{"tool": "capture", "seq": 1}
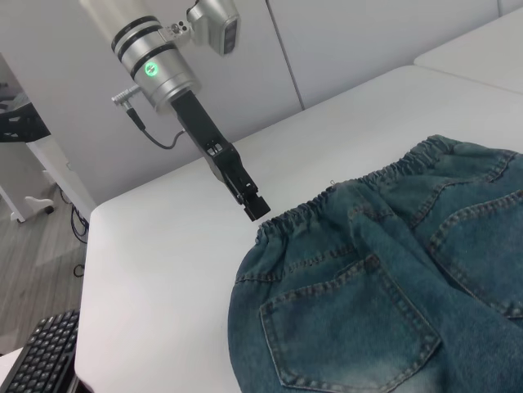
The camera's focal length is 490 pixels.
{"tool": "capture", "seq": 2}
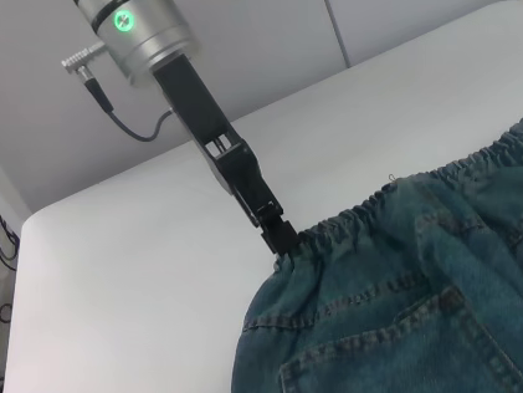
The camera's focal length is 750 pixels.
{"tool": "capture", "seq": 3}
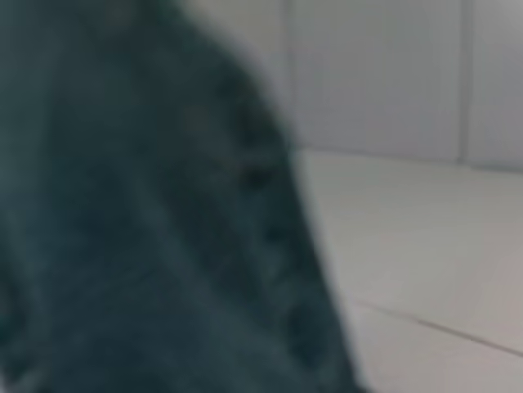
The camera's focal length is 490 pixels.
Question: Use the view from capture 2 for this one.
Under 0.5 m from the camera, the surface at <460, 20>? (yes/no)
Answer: No.

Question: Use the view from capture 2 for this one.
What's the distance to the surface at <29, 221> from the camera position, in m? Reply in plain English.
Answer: About 0.841 m from the camera.

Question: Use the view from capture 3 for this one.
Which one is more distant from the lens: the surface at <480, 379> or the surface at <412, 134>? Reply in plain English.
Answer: My answer is the surface at <412, 134>.

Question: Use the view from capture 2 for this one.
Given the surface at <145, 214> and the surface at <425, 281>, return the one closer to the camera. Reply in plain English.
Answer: It looks like the surface at <425, 281> is nearer.

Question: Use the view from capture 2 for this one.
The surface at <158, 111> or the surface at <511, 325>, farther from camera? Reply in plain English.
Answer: The surface at <158, 111> is the farther one.

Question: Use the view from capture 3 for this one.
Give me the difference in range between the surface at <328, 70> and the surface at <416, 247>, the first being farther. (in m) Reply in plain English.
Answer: Estimated 0.381 m.

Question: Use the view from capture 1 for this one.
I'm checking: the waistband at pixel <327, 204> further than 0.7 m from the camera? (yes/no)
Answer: No.

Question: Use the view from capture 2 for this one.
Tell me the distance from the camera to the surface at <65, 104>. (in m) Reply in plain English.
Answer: The surface at <65, 104> sits about 0.824 m away.

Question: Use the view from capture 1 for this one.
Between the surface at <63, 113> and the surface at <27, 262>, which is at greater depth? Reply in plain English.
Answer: The farther one is the surface at <27, 262>.

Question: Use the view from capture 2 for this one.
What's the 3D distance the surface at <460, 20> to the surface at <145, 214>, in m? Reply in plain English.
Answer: 0.435 m or so.

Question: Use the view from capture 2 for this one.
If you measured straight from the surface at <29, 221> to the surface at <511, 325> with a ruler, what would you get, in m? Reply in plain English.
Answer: That's roughly 0.600 m.

